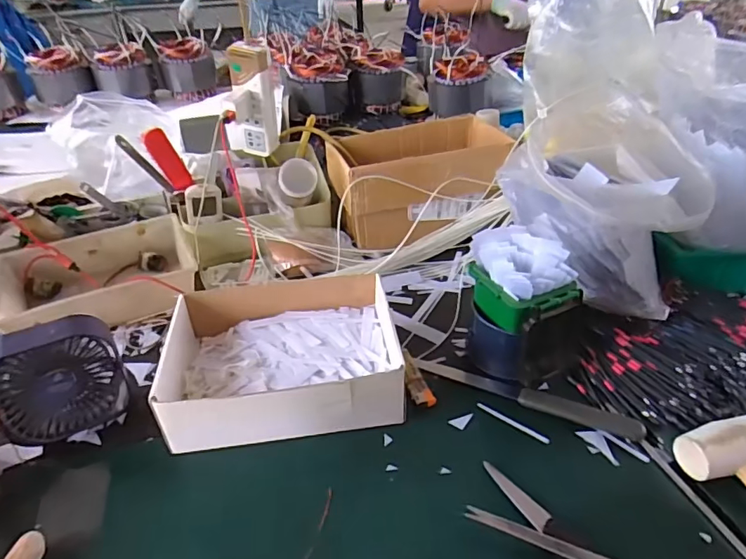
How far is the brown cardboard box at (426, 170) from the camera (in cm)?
82.7
